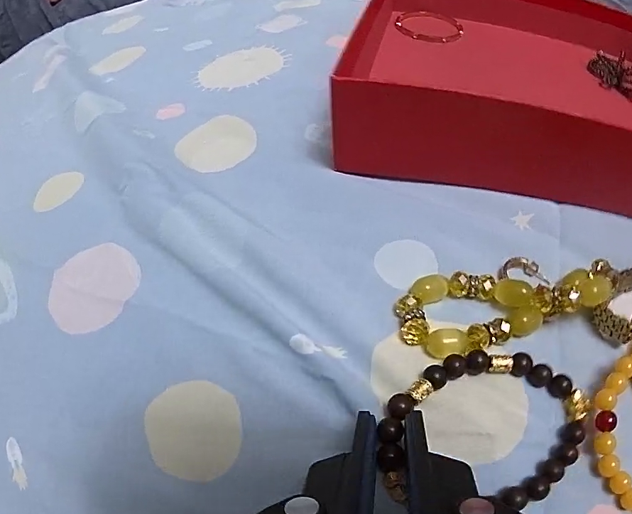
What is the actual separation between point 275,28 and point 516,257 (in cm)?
27.7

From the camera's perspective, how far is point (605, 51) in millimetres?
299

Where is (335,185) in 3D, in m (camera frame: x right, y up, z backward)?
(0.008, 0.032, -0.192)

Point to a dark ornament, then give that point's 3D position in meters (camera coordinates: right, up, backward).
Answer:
(616, 72), at (0.222, 0.153, -0.259)

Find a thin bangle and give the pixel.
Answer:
(428, 26)

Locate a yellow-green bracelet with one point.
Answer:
(503, 296)

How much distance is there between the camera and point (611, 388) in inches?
4.42

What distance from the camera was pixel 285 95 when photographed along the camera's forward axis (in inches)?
9.74

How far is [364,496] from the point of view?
0.266 feet

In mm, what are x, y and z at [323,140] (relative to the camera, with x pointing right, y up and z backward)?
(3, 58, -214)

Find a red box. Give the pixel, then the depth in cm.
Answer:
[531,147], 15.9 cm

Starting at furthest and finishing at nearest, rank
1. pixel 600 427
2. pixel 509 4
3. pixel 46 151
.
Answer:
pixel 509 4
pixel 46 151
pixel 600 427

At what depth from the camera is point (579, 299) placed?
0.130 m

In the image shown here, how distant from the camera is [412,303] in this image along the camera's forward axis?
0.477 ft

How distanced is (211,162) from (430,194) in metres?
0.107

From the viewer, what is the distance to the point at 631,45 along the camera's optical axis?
285 millimetres

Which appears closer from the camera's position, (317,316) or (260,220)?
(317,316)

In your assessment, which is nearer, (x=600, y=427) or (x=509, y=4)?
(x=600, y=427)

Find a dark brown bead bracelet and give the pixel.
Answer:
[574, 431]

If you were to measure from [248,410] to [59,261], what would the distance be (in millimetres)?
120

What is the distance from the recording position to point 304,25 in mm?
326

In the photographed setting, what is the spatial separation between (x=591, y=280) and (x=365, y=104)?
0.354 ft
